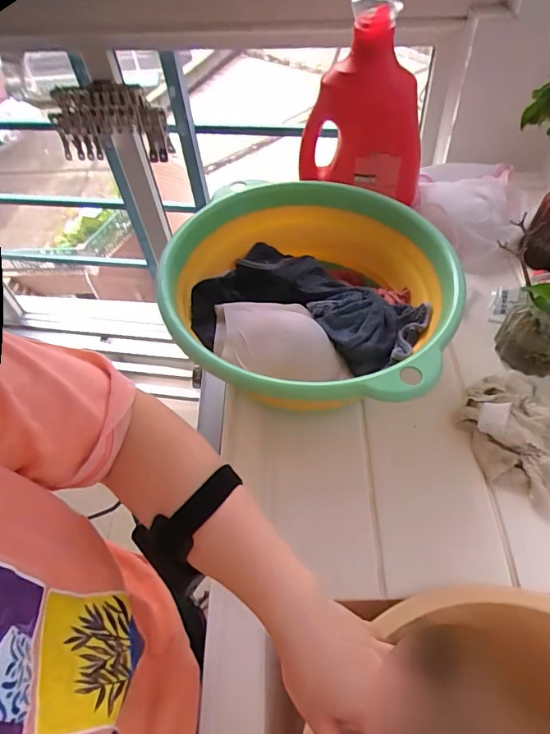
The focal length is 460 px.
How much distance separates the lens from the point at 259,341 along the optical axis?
0.545 metres

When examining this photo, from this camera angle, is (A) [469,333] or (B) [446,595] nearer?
(B) [446,595]

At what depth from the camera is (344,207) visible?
0.662 m

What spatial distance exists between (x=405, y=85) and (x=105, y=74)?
827mm

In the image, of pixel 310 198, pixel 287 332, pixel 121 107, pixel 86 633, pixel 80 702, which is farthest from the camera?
pixel 121 107

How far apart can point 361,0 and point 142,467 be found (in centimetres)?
64.1

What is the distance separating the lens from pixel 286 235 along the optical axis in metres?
0.689

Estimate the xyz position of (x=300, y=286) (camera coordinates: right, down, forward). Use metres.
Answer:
(0.036, -0.113, 0.646)

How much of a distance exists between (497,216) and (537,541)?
51.5 cm

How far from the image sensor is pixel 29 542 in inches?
11.74

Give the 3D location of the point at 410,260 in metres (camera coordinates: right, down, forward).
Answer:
(0.196, -0.153, 0.662)

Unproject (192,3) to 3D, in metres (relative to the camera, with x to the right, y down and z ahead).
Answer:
(-0.164, -0.723, 0.912)

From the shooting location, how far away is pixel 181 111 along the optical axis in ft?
4.029

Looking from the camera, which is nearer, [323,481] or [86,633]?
[86,633]

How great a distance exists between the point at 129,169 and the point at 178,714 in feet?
4.272

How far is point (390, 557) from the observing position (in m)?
0.491

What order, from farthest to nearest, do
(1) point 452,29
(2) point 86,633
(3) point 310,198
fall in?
1. (1) point 452,29
2. (3) point 310,198
3. (2) point 86,633

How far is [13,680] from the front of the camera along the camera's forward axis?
0.251 m

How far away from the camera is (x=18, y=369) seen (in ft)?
0.962

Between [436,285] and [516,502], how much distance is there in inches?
12.20

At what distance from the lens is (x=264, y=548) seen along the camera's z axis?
355 millimetres

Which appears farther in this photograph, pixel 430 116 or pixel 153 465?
pixel 430 116

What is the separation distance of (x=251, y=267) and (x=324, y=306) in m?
0.146
